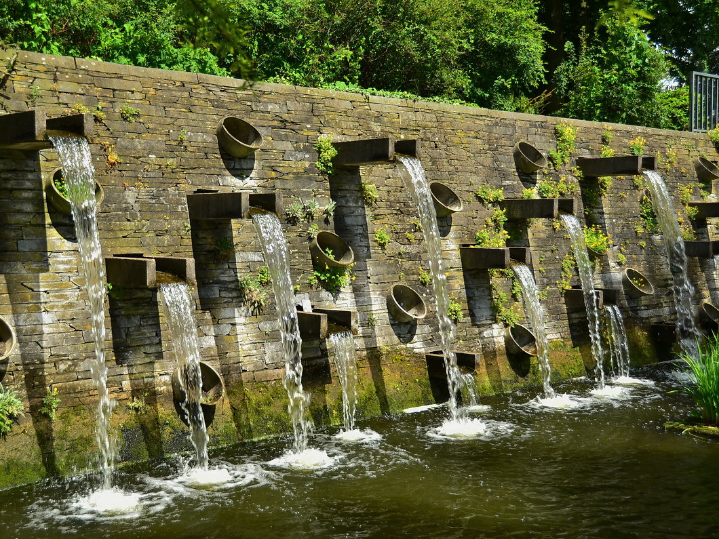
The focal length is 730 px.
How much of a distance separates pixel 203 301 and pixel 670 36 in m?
16.9

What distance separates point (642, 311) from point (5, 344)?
992 centimetres

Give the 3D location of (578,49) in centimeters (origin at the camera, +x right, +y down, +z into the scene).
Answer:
(570, -575, 1894)

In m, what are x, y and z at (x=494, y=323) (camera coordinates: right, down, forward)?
(1.89, 0.76, 10.16)

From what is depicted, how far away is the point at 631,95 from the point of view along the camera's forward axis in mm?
16226

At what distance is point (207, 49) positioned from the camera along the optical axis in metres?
11.0

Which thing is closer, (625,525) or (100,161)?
(625,525)

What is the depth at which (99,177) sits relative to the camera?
697 cm

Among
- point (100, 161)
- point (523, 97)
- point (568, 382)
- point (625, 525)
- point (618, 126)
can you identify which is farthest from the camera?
point (523, 97)

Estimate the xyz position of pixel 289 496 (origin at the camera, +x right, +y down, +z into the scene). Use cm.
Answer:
(-56, 183, 585)

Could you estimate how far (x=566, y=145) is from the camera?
38.8 feet

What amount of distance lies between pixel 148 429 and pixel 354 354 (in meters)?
2.47

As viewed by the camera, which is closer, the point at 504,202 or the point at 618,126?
the point at 504,202

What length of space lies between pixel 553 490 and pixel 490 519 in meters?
0.89

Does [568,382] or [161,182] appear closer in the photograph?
[161,182]

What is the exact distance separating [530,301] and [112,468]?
5.96m

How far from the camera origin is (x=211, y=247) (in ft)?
25.2

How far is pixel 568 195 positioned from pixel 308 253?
17.4 feet

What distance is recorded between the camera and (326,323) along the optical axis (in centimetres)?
751

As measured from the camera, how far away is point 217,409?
24.3 feet

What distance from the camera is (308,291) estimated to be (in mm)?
8373

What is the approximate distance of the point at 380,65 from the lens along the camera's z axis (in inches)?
553

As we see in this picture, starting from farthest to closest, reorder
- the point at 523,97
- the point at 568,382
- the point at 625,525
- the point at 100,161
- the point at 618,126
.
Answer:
the point at 523,97 → the point at 618,126 → the point at 568,382 → the point at 100,161 → the point at 625,525
